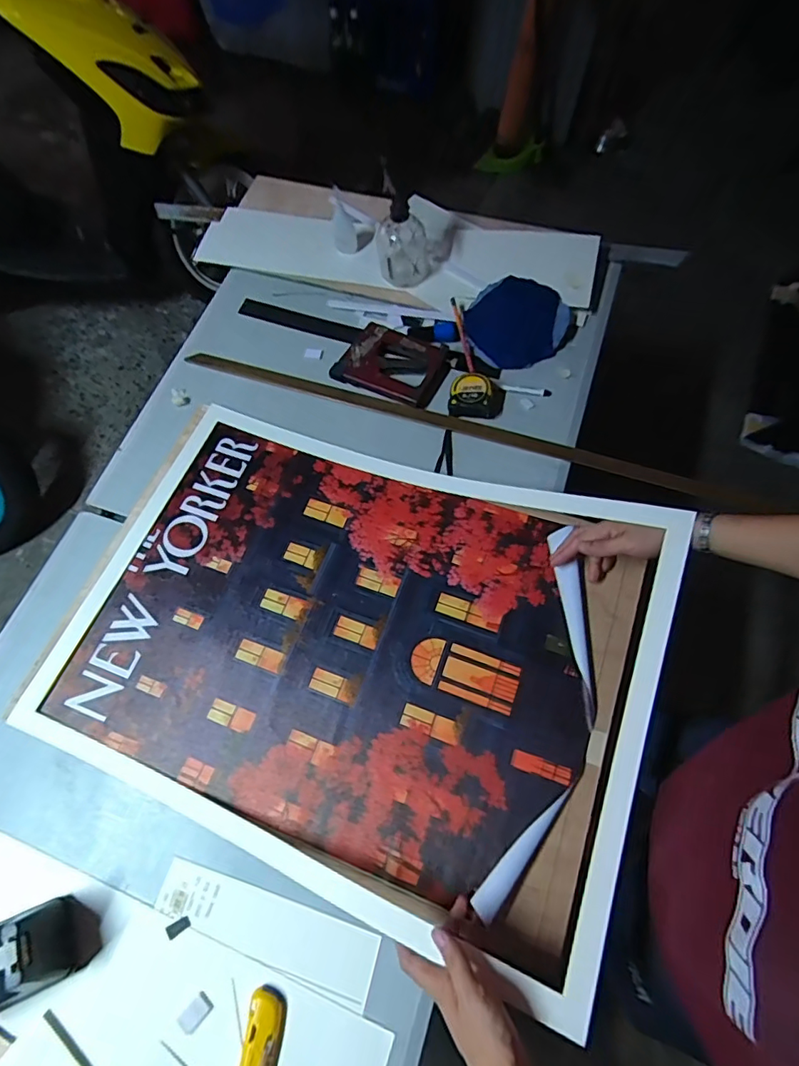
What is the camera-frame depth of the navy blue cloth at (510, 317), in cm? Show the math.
Edge pixels: (463, 322), (572, 322)
Real size parallel to the image plane ≈ 18.6 cm
Size in the image = 572 - 463 = 109 px
Focal length ≈ 520 px
Depth = focal length * real size / size in the image = 520 * 18.6 / 109 = 88.7 cm
